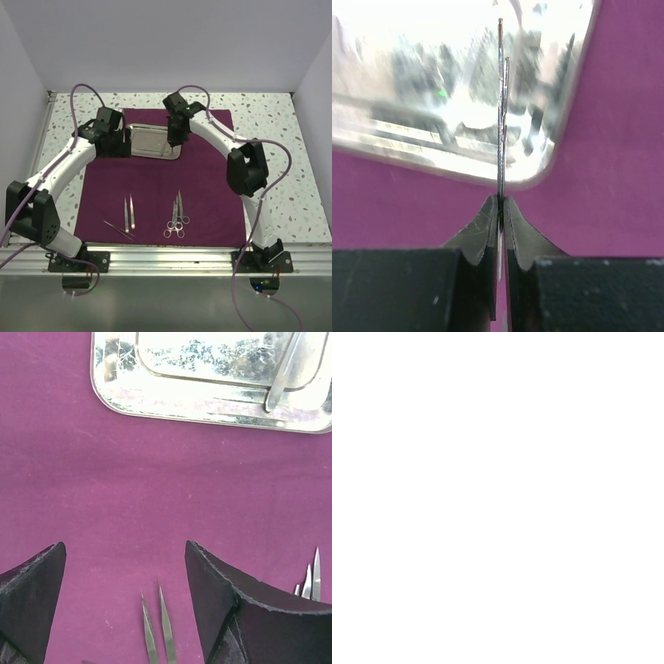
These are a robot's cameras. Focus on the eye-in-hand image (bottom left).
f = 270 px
How far to the side of the end effector does the slim instrument at (285, 370) lie (inches)? right 5.6 inches
How far should you strafe to line up with the tray at (122, 401) (inches)? left 0.3 inches
Report the distance the tray at (122, 401) lies ahead of the fingertips along the gripper's heading. In inches, please. 5.7 inches
In the direction the gripper is pointing, how far off is the slim instrument at (285, 370) (inches)? 6.7 inches
